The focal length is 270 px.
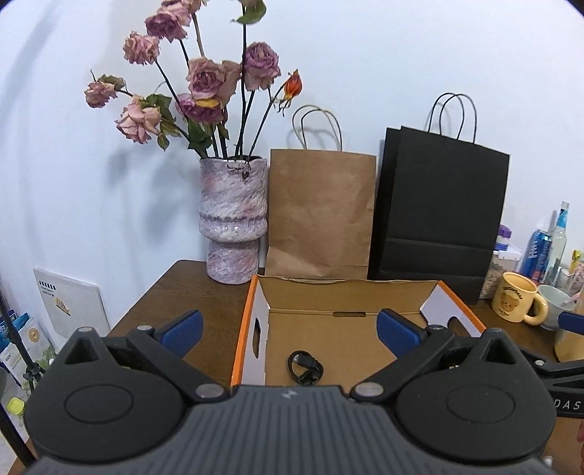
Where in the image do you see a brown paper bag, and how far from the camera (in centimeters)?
(321,216), 49.9 centimeters

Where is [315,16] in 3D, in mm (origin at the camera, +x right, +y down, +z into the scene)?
(51, -466, 415)

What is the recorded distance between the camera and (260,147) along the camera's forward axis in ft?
1.730

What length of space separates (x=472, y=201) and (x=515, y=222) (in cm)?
27.4

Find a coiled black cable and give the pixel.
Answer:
(306, 367)

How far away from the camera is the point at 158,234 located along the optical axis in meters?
0.615

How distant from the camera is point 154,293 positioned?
0.455 meters

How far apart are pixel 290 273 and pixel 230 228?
149 millimetres

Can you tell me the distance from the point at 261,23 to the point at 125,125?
357 mm

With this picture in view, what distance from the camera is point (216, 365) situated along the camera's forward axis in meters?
0.316

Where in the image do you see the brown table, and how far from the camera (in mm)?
(172, 292), 466 mm

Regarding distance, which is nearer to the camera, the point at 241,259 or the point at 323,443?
the point at 323,443

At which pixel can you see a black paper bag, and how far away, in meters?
(442, 216), 0.436 meters

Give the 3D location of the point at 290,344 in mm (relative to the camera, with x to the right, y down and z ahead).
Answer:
(0, 141, 368)

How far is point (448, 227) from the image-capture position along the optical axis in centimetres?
44.0

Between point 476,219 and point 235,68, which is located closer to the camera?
point 235,68

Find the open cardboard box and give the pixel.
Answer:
[252,322]

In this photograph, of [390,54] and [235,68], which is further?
[390,54]

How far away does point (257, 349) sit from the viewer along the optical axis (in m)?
0.314

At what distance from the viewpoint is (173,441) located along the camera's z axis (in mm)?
39

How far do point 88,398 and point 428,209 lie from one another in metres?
0.498

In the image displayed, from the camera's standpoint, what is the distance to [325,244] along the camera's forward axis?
1.669 feet
